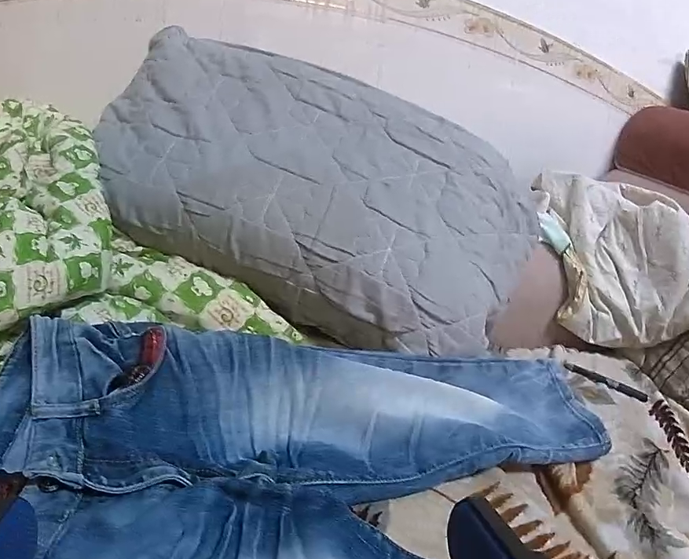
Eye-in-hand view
(1) depth from camera for point (478, 351)
Give it in centimeters.
Solution: Around 54.3cm.
(2) Depth to the grey quilted pillow at (306, 182), please. Give it in centimeters.
Solution: Around 53.8cm.
(3) which of the point at (635, 261) and point (350, 270) does the camera see from farther away
Solution: The point at (635, 261).
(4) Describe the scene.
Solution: Clothing and bedding are spread over a soft surface next to a pale wall with a decorative border. Blue denim lies in the foreground, with a grey quilted pillow behind it and green and white patterned fabric to the left. On the right are a cream cloth, a dark pen-like object and a blanket with a leaf pattern.
(5) In this picture, how far from the camera is point (324, 171) (centimeters)?
Solution: Around 55.3cm.
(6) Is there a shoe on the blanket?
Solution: No, no shoe is visible.
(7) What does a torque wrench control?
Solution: How tightly a fastener is turned
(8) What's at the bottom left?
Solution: Blue jeans
